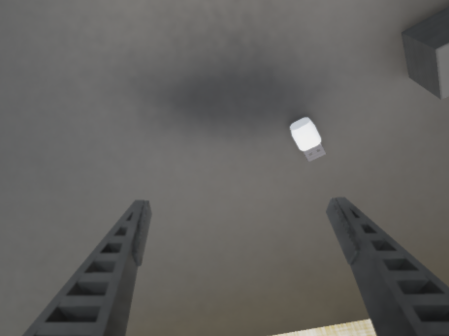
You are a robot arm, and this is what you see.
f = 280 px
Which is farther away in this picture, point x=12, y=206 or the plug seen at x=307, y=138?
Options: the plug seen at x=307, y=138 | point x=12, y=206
point x=12, y=206
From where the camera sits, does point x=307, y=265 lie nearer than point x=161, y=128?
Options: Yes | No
No
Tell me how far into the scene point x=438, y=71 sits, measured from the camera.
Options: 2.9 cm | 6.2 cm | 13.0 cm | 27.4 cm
13.0 cm
